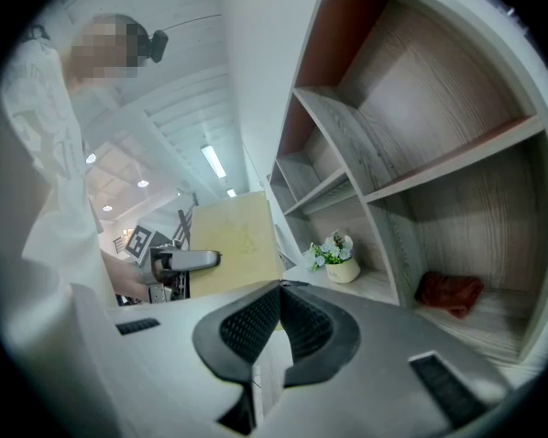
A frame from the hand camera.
Query: What's the z-distance of the spot at pixel (379, 308) from the camera? Answer in cm. Answer in JSON.
Result: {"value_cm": 5.4}
Query: closer to camera: the spot at pixel (208, 229) or the spot at pixel (262, 109)? Answer in JSON.
Result: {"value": "spot at pixel (208, 229)"}
Query: how far apart the spot at pixel (186, 154) and the spot at pixel (351, 203)
Answer in cm. Answer in JSON.
Result: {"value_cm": 292.5}
Query: Does the spot at pixel (351, 203) lie farther from the camera than the spot at pixel (279, 225)? Answer in JSON.
Result: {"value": false}
Query: The spot at pixel (178, 246) is how far from the camera? Answer in cm. Answer in JSON.
Result: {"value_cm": 25.1}
Query: does the spot at pixel (186, 154) sit further than 90 centimetres away from the lens
Answer in JSON.
Result: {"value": true}
